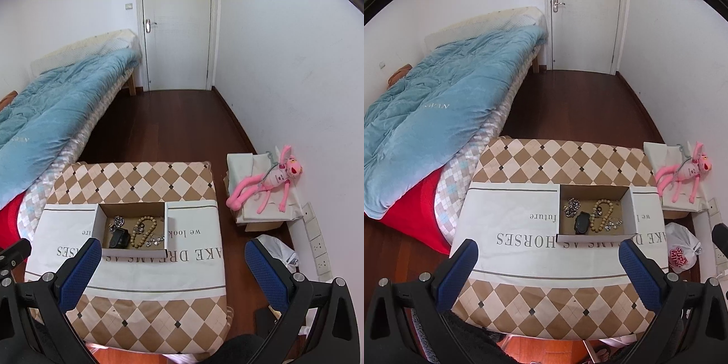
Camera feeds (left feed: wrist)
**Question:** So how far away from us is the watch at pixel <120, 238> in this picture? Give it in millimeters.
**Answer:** 363 millimeters

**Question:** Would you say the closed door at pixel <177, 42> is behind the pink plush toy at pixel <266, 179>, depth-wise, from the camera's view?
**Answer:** Yes

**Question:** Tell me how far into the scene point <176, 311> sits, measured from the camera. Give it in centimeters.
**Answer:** 30.6 centimeters

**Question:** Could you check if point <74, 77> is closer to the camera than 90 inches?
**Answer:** Yes

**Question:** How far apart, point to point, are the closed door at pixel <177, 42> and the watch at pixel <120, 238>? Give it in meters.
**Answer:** 2.224 meters

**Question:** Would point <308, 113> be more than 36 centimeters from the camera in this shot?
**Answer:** Yes

